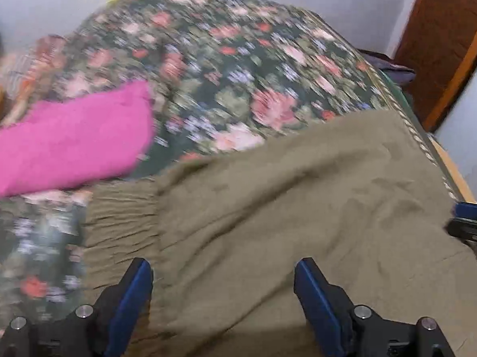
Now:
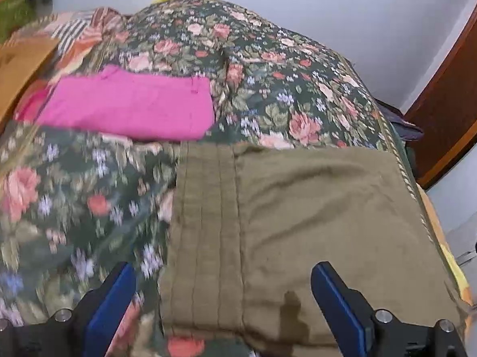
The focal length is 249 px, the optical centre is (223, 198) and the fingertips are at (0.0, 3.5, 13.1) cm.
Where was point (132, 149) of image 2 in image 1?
[61, 204]
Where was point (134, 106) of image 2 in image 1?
[60, 147]
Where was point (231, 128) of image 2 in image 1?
[176, 138]
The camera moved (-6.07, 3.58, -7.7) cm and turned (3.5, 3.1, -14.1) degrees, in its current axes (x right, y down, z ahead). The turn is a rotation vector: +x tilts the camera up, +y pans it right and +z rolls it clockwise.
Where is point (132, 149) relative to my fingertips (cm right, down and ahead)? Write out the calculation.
Match in image 1: (61, 204)
Lens distortion: too large to triangulate
Depth ≈ 26.1 cm
Right of the camera ≈ -10.1 cm
Down from the camera ≈ -5.5 cm
Offset = (right, down, depth) − fingertips = (-10.1, -5.5, 26.1) − (0.0, 3.5, 13.1) = (-10.1, -9.0, 13.0) cm
Between the fingers? no
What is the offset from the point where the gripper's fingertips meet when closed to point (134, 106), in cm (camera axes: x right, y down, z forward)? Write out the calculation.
Match in image 1: (60, 147)
Lens distortion: too large to triangulate
Depth ≈ 30.8 cm
Right of the camera ≈ -12.1 cm
Down from the camera ≈ -12.6 cm
Offset = (right, down, depth) − fingertips = (-12.1, -12.6, 30.8) − (0.0, 3.5, 13.1) = (-12.1, -16.1, 17.7) cm
Between the fingers? no
